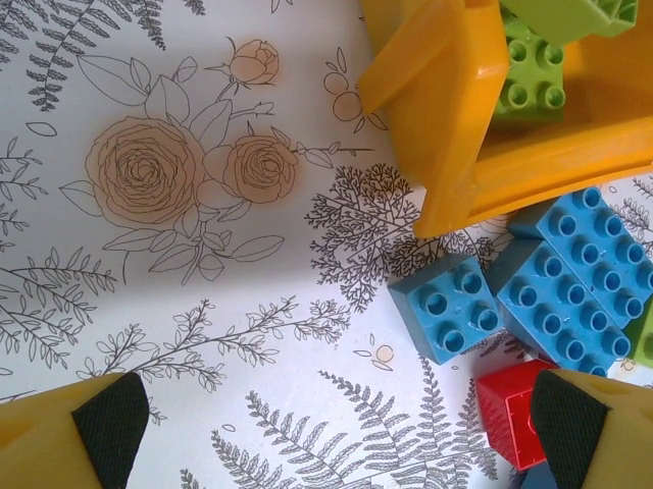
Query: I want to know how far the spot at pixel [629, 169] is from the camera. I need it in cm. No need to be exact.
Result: Its depth is about 15 cm.
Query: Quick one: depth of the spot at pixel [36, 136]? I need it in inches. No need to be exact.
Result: That's 5 in.
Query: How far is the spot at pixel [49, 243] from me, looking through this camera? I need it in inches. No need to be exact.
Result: Close to 5 in.
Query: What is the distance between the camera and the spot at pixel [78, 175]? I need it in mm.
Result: The spot at pixel [78, 175] sits about 138 mm away.
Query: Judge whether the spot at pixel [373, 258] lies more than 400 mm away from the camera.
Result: no
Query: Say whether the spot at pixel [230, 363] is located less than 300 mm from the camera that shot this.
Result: yes
